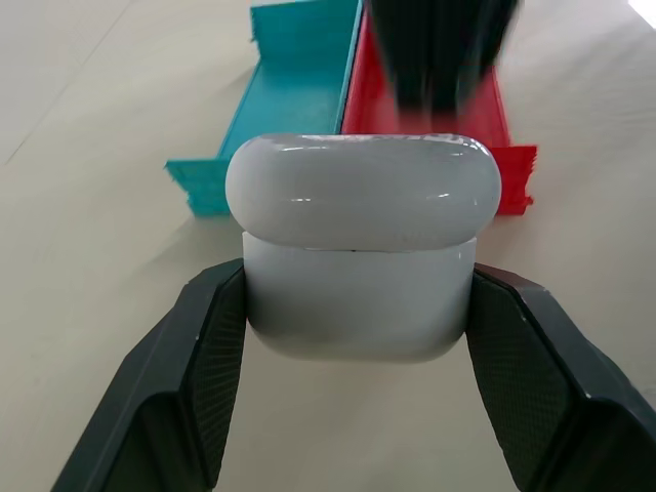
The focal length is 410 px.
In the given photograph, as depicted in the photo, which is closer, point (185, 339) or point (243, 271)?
point (185, 339)

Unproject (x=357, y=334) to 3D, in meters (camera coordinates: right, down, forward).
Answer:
(0.006, 0.018, 0.082)

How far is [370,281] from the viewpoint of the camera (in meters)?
0.08

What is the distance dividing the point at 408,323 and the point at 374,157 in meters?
0.03

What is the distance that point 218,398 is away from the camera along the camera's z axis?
6.8 centimetres

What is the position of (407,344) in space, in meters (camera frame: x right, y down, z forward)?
(0.016, 0.020, 0.081)

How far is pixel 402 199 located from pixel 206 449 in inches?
2.13

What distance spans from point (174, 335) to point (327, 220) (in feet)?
0.11

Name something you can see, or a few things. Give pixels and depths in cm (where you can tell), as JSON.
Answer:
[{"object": "white case", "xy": [364, 247], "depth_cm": 7.8}, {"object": "teal tray", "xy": [298, 72]}]

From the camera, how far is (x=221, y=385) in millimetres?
69

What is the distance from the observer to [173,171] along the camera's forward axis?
0.21 meters

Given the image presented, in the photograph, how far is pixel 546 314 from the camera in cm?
6.6

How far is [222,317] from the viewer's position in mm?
73

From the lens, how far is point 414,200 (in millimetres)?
75

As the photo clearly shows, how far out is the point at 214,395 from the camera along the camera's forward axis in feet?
0.22
